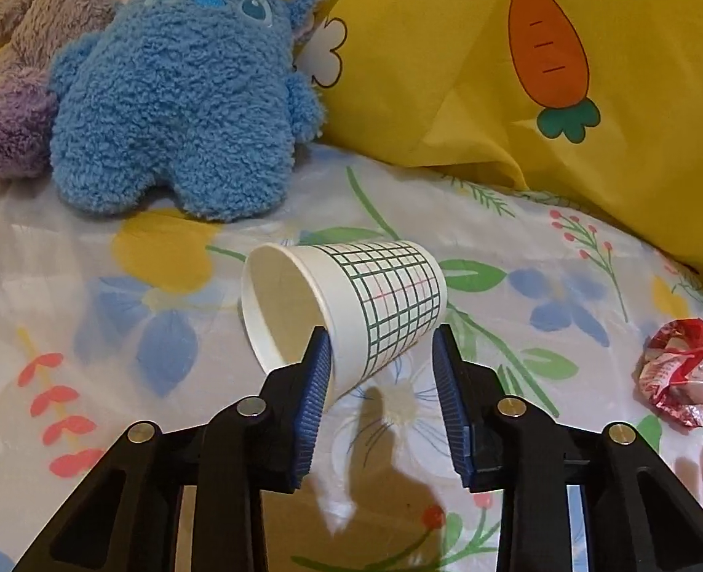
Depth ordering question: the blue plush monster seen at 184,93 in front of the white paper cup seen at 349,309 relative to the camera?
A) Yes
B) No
B
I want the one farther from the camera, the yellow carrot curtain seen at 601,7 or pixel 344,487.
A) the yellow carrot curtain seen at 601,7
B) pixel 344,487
A
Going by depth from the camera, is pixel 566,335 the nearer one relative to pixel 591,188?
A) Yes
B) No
A
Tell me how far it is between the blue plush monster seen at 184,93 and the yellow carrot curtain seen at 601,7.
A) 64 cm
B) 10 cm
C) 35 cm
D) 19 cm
C
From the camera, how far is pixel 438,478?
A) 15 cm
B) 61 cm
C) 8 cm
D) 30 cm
A
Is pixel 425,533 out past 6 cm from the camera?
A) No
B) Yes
B
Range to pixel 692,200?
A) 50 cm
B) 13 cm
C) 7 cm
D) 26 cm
D
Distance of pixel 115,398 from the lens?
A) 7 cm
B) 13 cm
B
